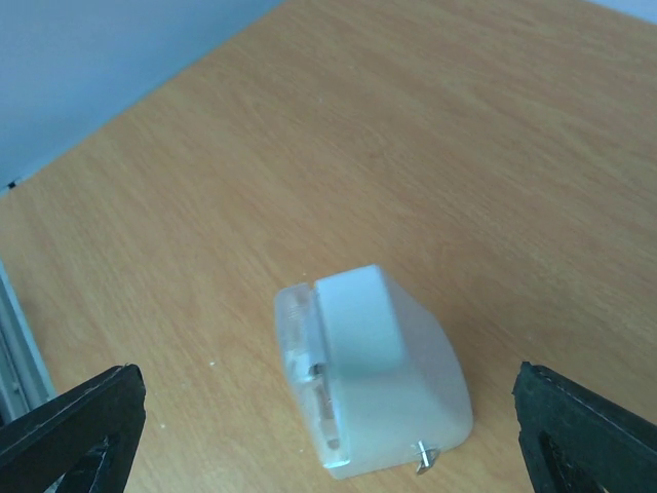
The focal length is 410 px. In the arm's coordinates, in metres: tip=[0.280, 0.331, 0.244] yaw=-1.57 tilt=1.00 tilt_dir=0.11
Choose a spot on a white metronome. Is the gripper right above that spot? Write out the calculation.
White metronome: at (375, 375)
Going straight down, the gripper lands at: (364, 429)
Gap right in the picture ≈ 0.009 m
Gap up in the picture ≈ 0.011 m
Picture right, in the arm's axes = (cos(yaw), sin(yaw)) = (cos(-1.57), sin(-1.57)) = (0.001, -1.000)
Picture up, in the arm's axes = (-sin(yaw), cos(yaw)) = (1.000, 0.001)
Move = gap right × picture right + gap up × picture up = 0.009 × (0.001, -1.000) + 0.011 × (1.000, 0.001) = (0.011, -0.009) m
Target = tip + move = (0.280, 0.331) + (0.011, -0.009) = (0.291, 0.322) m
Distance to move = √(0.011² + (-0.009)²) = 0.014 m
Lined up (within 0.02 m)? 0.014 < 0.02, so yes
